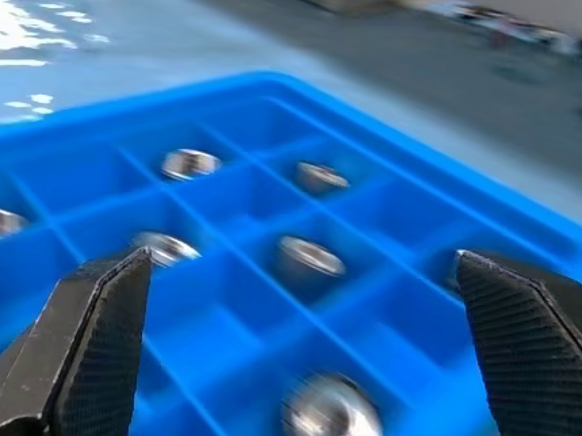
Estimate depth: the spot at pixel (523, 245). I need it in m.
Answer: 0.237 metres.
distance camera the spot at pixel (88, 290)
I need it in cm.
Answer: 7.7 centimetres.
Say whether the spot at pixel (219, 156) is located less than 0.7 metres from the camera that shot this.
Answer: Yes.
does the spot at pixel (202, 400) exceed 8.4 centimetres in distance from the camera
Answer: Yes.
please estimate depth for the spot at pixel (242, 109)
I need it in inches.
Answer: 12.4 inches.
